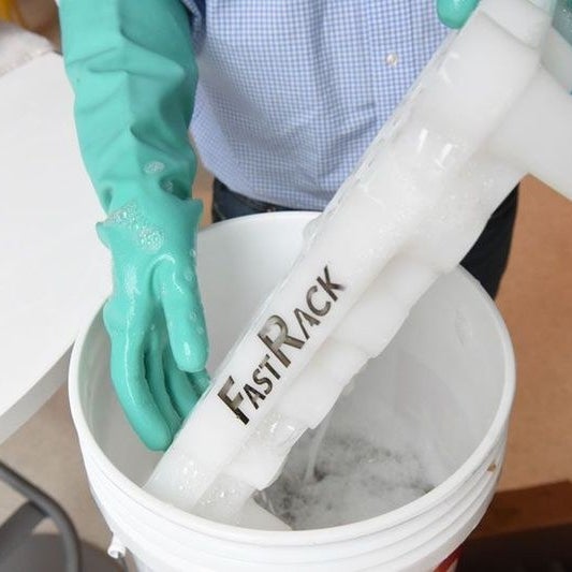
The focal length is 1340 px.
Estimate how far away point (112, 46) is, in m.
1.07
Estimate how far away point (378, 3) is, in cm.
109.2
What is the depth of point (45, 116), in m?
1.33
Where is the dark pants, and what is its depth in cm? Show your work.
Pixel: (474, 259)
Edges: (213, 201), (509, 248)
Span in the image = √((509 - 213)² + (248 - 201)²) = 300 px
True span ≈ 29.1 cm
Distance = focal length · true span / span in the image = 1340 · 29.1 / 300 = 130.0 cm
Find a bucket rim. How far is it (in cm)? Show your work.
Pixel: (310, 533)
Edges: (82, 453), (507, 421)
Span in the image = √((507 - 82)² + (453 - 421)²) = 426 px
True span ≈ 27.6 cm
Distance = focal length · true span / span in the image = 1340 · 27.6 / 426 = 86.8 cm
